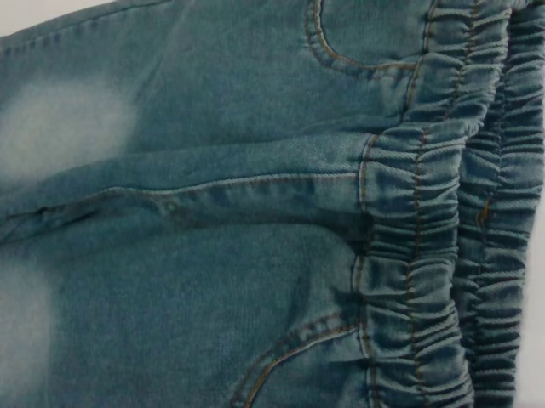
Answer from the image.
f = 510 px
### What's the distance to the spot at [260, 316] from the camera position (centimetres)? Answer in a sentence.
The estimated depth of the spot at [260, 316] from the camera is 25.6 centimetres.

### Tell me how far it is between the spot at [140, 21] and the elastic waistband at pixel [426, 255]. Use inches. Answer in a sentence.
The real-world distance between the spot at [140, 21] and the elastic waistband at pixel [426, 255] is approximately 11.7 inches.

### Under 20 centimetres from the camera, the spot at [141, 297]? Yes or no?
No.

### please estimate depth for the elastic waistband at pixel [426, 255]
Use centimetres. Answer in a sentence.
The elastic waistband at pixel [426, 255] has a depth from the camera of 22.4 centimetres.

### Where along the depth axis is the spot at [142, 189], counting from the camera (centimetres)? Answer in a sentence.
Looking through the camera, the spot at [142, 189] is about 30.6 centimetres away.

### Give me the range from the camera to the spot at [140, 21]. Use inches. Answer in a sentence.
The distance from the camera to the spot at [140, 21] is 15.9 inches.

